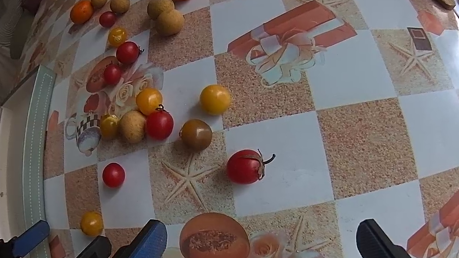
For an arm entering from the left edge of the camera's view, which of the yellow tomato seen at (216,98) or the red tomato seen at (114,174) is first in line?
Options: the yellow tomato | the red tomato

the red tomato

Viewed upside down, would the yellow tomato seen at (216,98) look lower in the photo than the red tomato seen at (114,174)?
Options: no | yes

yes

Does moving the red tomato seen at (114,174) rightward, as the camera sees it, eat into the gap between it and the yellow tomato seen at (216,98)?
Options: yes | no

yes

